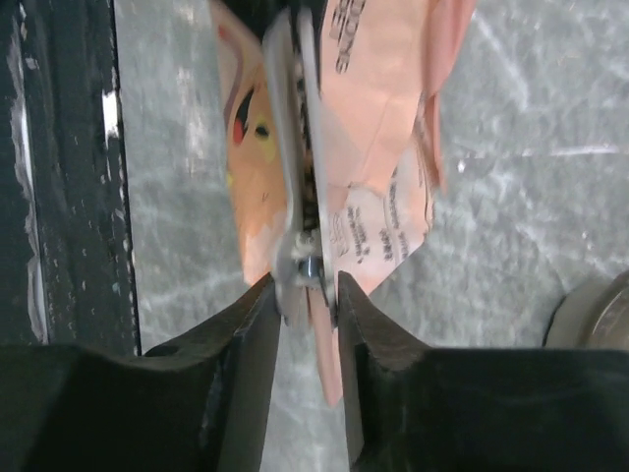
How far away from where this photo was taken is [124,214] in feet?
0.928

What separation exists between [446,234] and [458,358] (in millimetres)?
288

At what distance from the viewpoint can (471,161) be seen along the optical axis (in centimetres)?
30.6

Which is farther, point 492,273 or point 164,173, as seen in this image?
point 492,273

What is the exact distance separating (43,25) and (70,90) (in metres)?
0.047

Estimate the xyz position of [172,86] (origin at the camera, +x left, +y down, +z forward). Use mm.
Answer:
(109, -108, 281)

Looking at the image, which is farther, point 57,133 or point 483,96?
point 483,96

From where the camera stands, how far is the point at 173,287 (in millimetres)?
290

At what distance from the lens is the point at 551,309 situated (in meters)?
0.320

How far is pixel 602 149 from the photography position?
31.6 centimetres

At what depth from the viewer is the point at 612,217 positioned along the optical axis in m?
0.321

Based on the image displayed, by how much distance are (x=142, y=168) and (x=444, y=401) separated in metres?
0.295

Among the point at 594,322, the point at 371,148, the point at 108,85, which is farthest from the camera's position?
the point at 108,85

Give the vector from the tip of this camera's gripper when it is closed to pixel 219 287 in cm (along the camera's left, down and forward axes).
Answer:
(7.2, 2.2, 14.4)

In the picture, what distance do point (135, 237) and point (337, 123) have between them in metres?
0.195

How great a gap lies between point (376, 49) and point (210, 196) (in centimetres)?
16.9

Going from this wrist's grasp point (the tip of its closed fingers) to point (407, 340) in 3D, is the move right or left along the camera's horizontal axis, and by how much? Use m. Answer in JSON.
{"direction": "right", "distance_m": 0.024}

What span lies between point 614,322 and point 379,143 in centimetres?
20.6

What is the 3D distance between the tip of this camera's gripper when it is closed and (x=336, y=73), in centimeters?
8.9

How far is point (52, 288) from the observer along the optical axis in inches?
11.00

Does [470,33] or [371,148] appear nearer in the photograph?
[371,148]

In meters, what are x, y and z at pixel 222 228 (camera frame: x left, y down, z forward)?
(0.074, -0.004, 0.291)

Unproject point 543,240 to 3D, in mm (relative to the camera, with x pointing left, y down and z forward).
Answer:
(-182, 5, 316)

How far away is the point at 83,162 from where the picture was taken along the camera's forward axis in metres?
0.277

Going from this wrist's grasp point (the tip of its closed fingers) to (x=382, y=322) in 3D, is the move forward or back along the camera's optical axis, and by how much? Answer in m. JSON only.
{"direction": "back", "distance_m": 0.053}

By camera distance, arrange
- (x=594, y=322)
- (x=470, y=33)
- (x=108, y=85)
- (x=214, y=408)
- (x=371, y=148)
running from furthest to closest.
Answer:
(x=470, y=33) → (x=108, y=85) → (x=594, y=322) → (x=371, y=148) → (x=214, y=408)

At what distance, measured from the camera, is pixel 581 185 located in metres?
0.316
